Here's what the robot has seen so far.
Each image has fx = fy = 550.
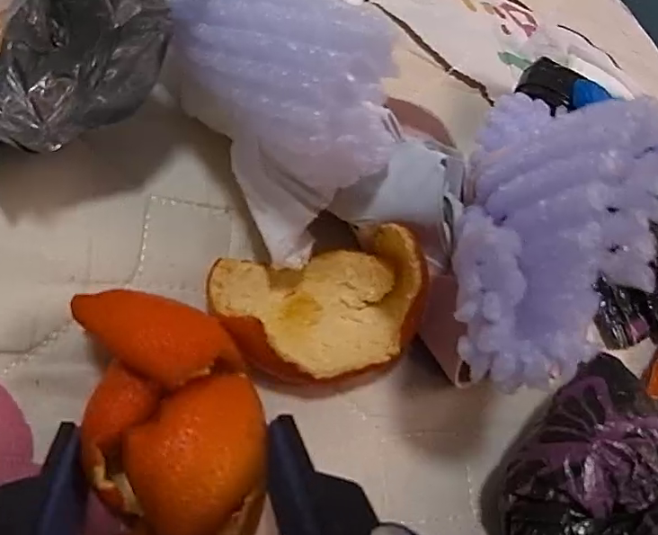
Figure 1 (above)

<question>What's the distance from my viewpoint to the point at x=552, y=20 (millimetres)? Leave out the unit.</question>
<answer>327</answer>
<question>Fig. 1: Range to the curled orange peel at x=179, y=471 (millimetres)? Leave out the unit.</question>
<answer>94</answer>
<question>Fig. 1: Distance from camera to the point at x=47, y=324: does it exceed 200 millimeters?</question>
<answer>Nope.</answer>
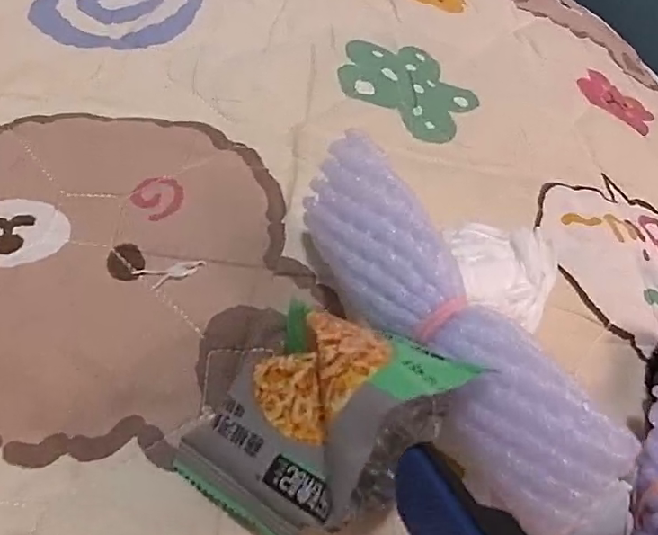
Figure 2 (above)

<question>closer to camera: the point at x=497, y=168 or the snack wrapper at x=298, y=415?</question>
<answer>snack wrapper at x=298, y=415</answer>
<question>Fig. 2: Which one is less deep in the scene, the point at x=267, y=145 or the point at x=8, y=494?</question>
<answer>point at x=8, y=494</answer>
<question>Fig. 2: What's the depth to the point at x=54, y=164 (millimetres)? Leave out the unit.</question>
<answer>223</answer>
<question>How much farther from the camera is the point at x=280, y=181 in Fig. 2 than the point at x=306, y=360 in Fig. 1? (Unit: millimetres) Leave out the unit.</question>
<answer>115</answer>
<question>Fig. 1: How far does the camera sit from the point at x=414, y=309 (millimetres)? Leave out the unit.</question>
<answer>150</answer>
